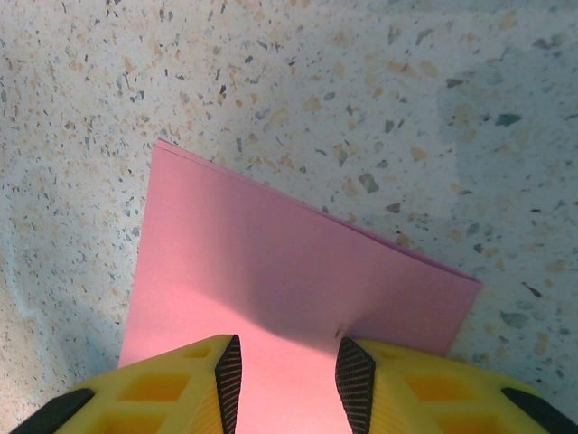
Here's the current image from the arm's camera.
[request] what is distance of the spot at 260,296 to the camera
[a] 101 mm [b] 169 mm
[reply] a
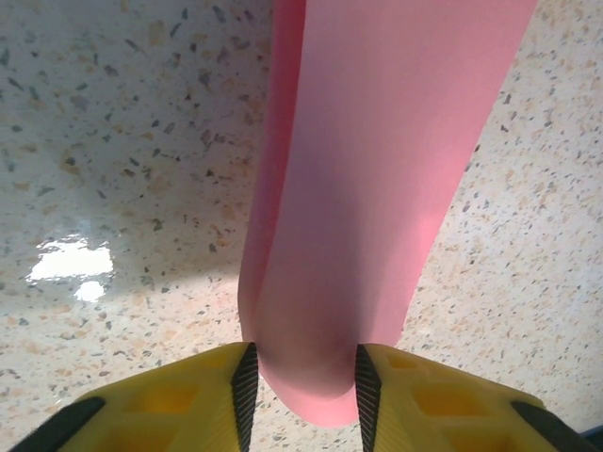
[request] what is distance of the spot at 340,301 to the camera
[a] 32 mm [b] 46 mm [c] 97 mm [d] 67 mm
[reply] c
